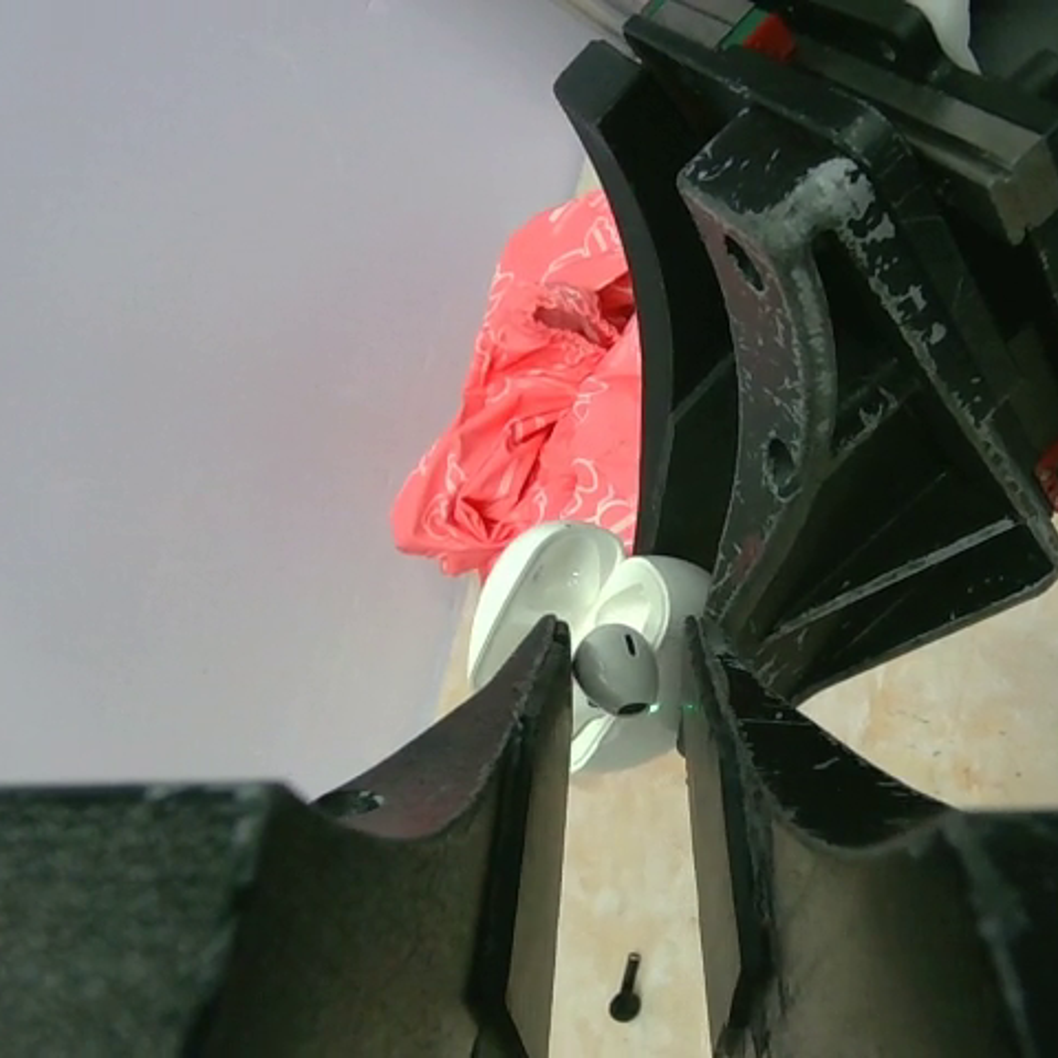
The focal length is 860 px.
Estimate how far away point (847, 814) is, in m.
0.069
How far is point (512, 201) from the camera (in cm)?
76.2
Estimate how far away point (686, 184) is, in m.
0.098
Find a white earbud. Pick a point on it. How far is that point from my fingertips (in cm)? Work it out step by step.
Where the fingertips would meet: at (631, 641), depth ~ 14.9 cm
White earbud: at (611, 666), depth ~ 14.7 cm
Forward = object depth - fingertip depth = 14.7 - 14.9 = -0.2 cm
Right of the fingertips ~ -0.3 cm
Down from the fingertips ~ 0.4 cm
Total distance = sqrt(forward**2 + right**2 + down**2) = sqrt((-0.2)**2 + (-0.3)**2 + 0.4**2) = 0.5 cm
